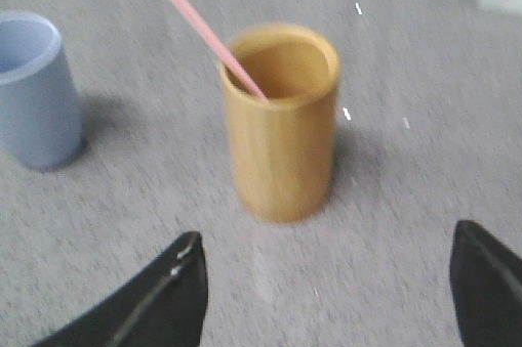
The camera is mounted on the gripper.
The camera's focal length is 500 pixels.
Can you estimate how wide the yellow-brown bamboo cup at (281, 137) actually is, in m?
0.074 m

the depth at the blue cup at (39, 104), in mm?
364 mm

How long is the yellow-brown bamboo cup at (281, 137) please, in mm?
148 mm

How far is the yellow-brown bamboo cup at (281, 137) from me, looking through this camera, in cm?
32.6 cm

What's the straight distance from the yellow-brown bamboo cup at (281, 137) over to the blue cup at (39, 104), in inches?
7.2 in

